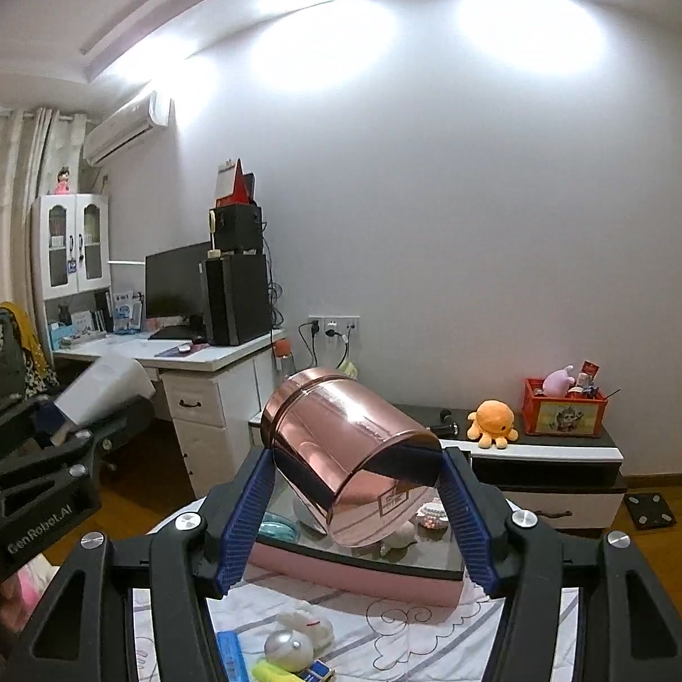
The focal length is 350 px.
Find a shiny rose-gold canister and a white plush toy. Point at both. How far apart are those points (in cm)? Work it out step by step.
Shiny rose-gold canister: pixel (361, 464), depth ~ 8.8 cm
White plush toy: pixel (302, 619), depth ~ 23.5 cm
Difference across the image ~ 19.5 cm
Depth difference = 23.5 - 8.8 = 14.7 cm
Distance = sqrt(difference across the image**2 + depth difference**2) = sqrt(19.5**2 + 14.7**2) = 24.4 cm
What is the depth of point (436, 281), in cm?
133.4
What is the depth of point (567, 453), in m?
1.01
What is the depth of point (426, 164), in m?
1.20
